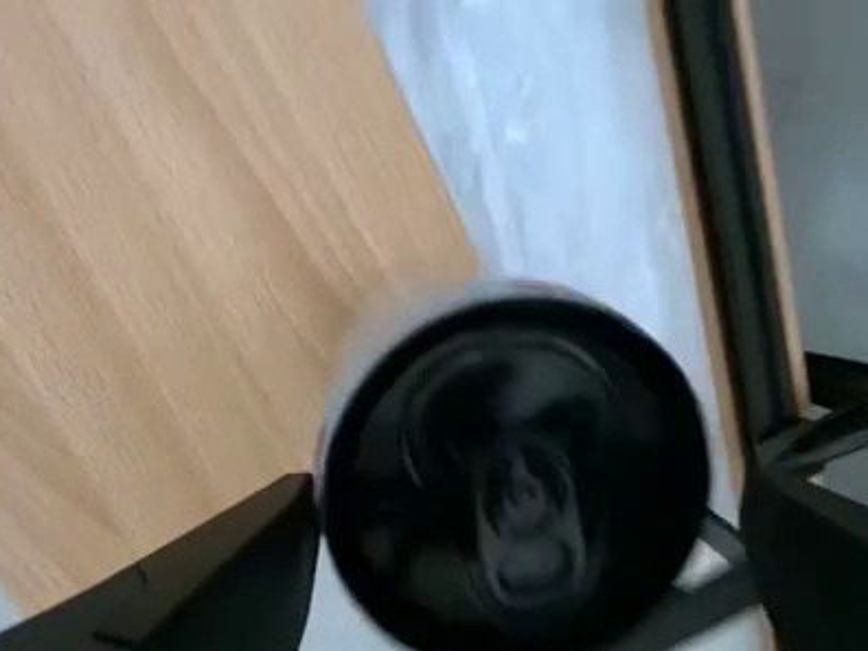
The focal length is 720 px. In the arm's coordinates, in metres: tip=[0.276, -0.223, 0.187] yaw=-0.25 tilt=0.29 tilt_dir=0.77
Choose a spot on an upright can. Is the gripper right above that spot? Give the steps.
Upright can: at (516, 474)
Going straight down, the gripper lands at: (526, 516)
Gap right in the picture ~ -0.004 m
Gap up in the picture ~ 0.009 m
Picture right, in the arm's axes = (cos(yaw), sin(yaw)) = (cos(-0.25), sin(-0.25)) = (0.969, -0.247)
Picture up, in the arm's axes = (-sin(yaw), cos(yaw)) = (0.247, 0.969)
Move = gap right * picture right + gap up * picture up = -0.004 * (0.969, -0.247) + 0.009 * (0.247, 0.969) = (-0.002, 0.010) m
Goal = tip + move = (0.276, -0.223) + (-0.002, 0.010) = (0.274, -0.213) m
Distance to move = sqrt((-0.002)**2 + 0.010**2) = 0.010 m
Lined up (within 0.02 m)? 0.010 < 0.02, so yes
